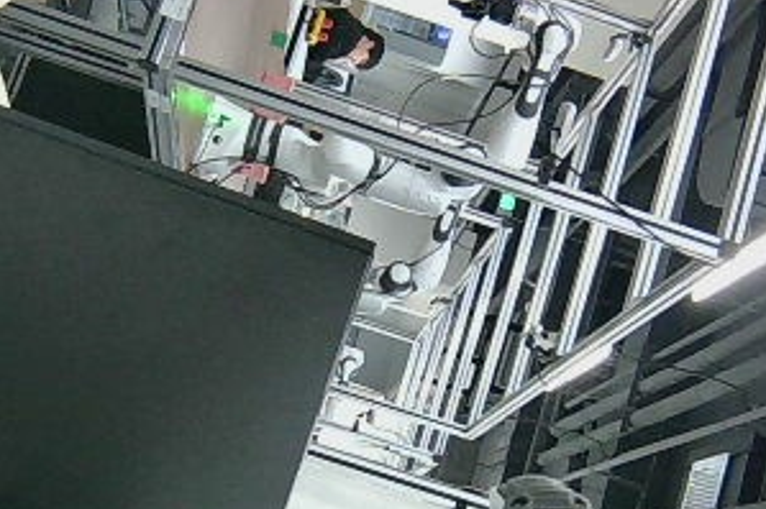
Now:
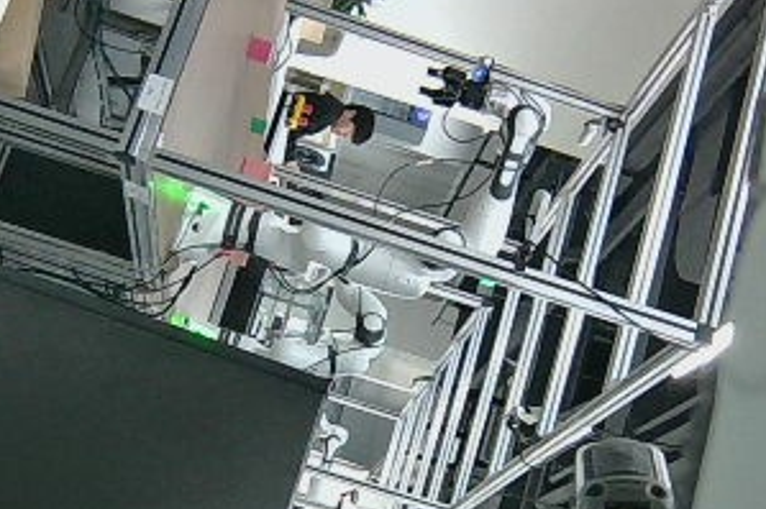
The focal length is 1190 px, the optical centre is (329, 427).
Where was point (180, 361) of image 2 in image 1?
[229, 223]
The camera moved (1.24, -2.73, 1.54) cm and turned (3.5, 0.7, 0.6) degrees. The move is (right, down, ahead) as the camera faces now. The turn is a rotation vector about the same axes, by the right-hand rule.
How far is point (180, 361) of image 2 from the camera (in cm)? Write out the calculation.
In image 1: (229, 223)
Lens distortion: small
Without the rotation = (229, 223) rotated by (-3.5, -0.7, -0.6) degrees = (214, 298)
Disparity in y = 298 - 361 = -63 px
Pixels from centre = 298 - 427 = -129 px
Depth = (focal length · move down - pixels from centre · move ahead) / disparity = (1190 · (-2.73) - (-129) · 1.54) / (-63) = (-3248.7 - (-198.66)) / (-63) = -3050.04 / (-63) = 48.4 cm
